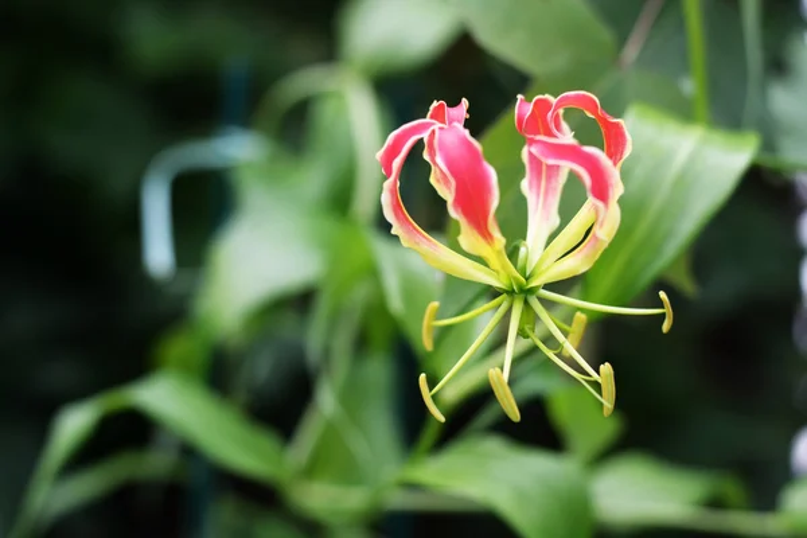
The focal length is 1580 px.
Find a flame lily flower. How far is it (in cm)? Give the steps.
Pixel: (538, 245)
Edges: (463, 100), (519, 417)
Span in pixels = sqrt((519 - 463)^2 + (417 - 100)^2) = 322 px
Physical span ≈ 9.2 cm
Depth = focal length * physical span / span in pixels = 1580 * 9.2 / 322 = 45.1 cm
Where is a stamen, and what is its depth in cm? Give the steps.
Pixel: (599, 305)
Edges: (537, 295), (671, 311)
Span in pixels = sqrt((671 - 537)^2 + (311 - 295)^2) = 135 px
Physical span ≈ 4.1 cm
Depth = focal length * physical span / span in pixels = 1580 * 4.1 / 135 = 48.0 cm
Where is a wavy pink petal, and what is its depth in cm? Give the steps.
Pixel: (405, 219)
Edges: (388, 137), (459, 277)
Span in pixels = sqrt((459 - 388)^2 + (277 - 137)^2) = 157 px
Physical span ≈ 4.5 cm
Depth = focal length * physical span / span in pixels = 1580 * 4.5 / 157 = 45.3 cm
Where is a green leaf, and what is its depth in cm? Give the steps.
Pixel: (666, 198)
Edges: (603, 301), (708, 129)
Span in pixels = sqrt((708 - 603)^2 + (301 - 129)^2) = 202 px
Physical span ≈ 6.9 cm
Depth = focal length * physical span / span in pixels = 1580 * 6.9 / 202 = 54.0 cm
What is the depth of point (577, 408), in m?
0.81
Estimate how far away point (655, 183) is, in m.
0.55
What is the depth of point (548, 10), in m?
0.61
